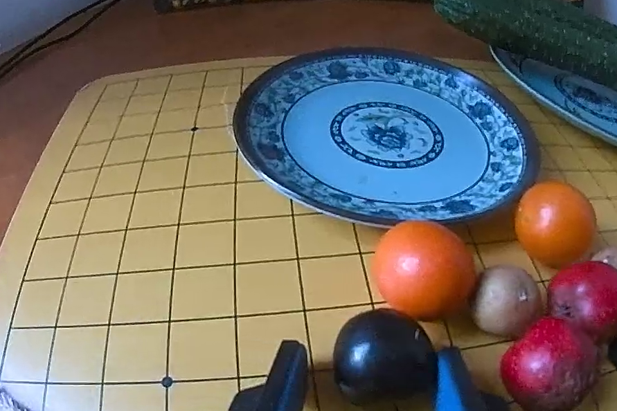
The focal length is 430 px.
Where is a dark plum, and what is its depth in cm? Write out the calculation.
Position in the image: (384, 364)
Edges: (332, 358), (435, 353)
Size in pixels = sqrt((435 - 332)^2 + (358 - 353)^2) = 103 px
True size: about 2.8 cm
Distance from the camera = focal length * true size / size in pixels = 430 * 2.8 / 103 = 11.7 cm
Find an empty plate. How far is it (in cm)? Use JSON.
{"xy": [273, 163], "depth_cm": 17.4}
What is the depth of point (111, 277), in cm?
14.0
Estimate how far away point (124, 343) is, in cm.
12.4
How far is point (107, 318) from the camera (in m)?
0.129
